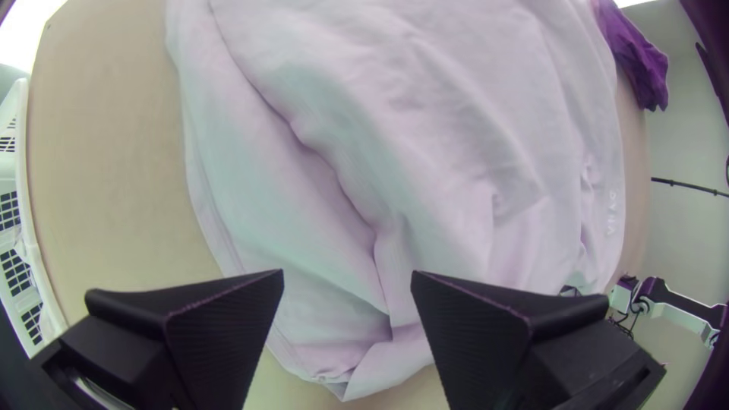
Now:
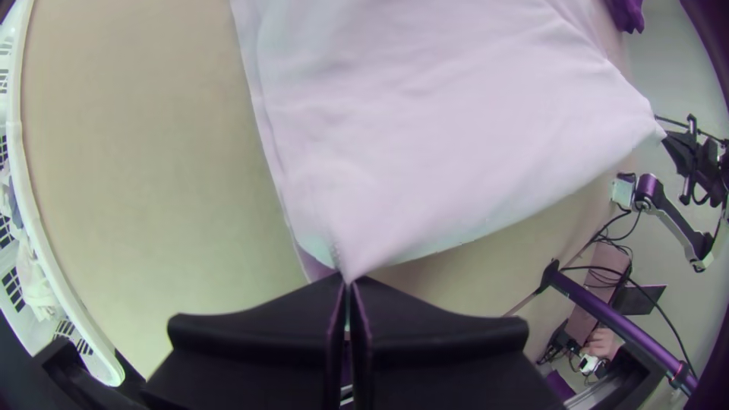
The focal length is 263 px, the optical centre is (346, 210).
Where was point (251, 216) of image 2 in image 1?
hidden
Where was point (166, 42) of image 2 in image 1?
[143, 242]
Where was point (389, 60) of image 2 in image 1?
[336, 284]
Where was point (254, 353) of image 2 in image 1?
on the gripper
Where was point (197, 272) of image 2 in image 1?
hidden
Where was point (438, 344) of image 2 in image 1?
on the gripper
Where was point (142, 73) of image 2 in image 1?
[130, 263]
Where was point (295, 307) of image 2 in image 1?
on the gripper
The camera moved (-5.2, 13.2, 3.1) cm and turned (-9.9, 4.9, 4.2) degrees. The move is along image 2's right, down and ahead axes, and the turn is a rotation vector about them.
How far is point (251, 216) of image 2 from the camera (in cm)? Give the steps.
Same point in image 1: hidden, so can't triangulate
Depth: about 18.3 cm
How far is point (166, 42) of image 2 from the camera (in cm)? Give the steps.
Same point in image 1: (143, 242)
Lens distortion: too large to triangulate
Depth: about 12.5 cm
